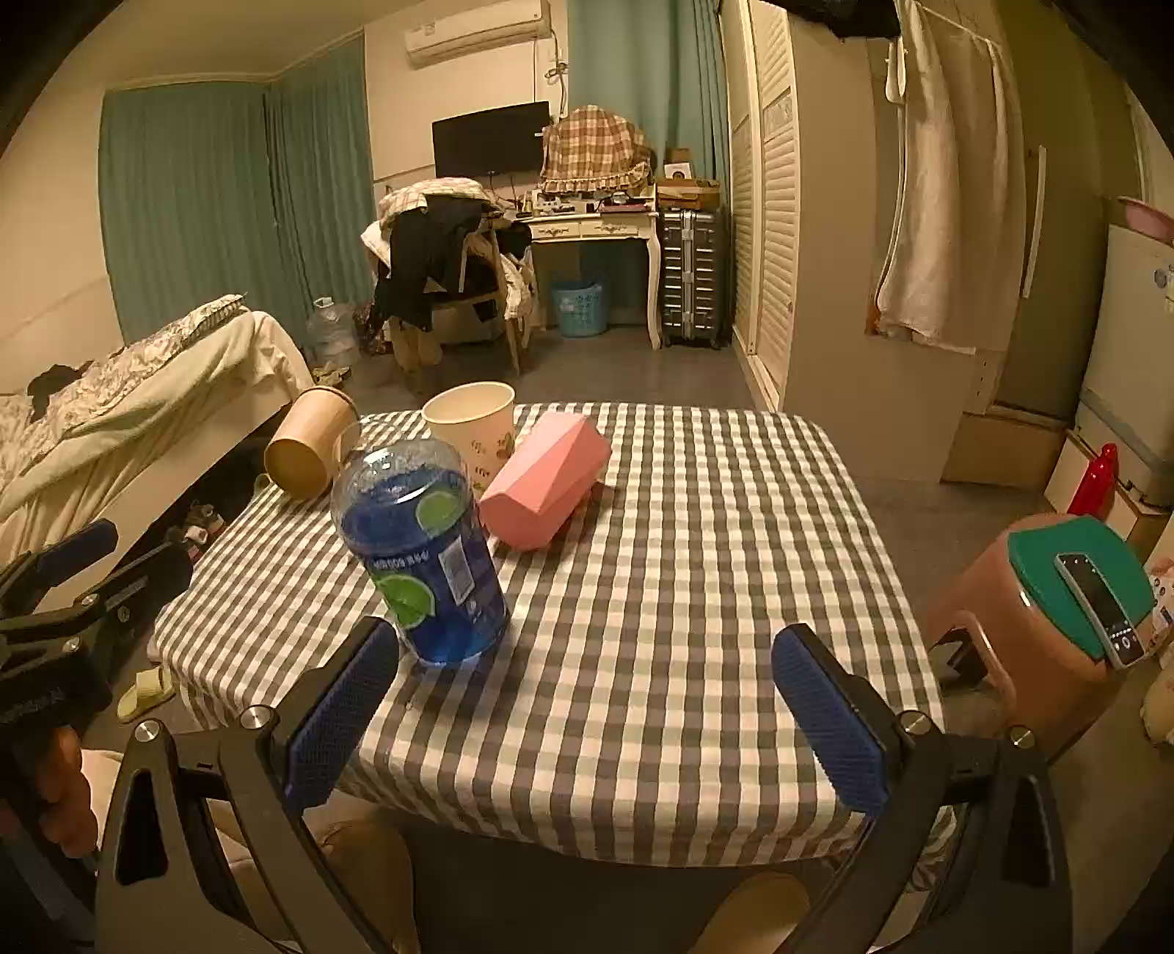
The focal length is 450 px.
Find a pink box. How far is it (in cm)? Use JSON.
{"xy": [560, 459], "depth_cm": 30.7}
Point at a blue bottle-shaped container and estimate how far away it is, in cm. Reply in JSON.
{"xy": [401, 501], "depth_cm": 18.5}
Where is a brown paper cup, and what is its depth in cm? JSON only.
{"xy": [307, 452], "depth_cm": 35.5}
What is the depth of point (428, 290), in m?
1.52
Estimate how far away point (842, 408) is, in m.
1.08
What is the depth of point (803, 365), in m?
1.05
